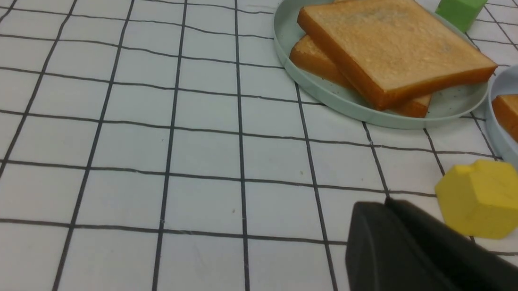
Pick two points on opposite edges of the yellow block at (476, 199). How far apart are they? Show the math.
Real span ≈ 4.4 cm
Opposite edges: (476, 160), (476, 236)
Apparent span = 236 − 160 = 76 px
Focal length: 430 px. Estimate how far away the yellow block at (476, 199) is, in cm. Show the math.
Distance from the camera = focal length × real span ÷ apparent span = 430 × 4.4 ÷ 76 = 24.9 cm
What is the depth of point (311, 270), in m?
0.226
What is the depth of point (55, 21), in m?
0.345
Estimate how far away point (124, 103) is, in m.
0.291
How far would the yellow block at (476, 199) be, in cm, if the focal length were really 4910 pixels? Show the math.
Distance from the camera = focal length × real span ÷ apparent span = 4910 × 4.4 ÷ 76 = 284.3 cm
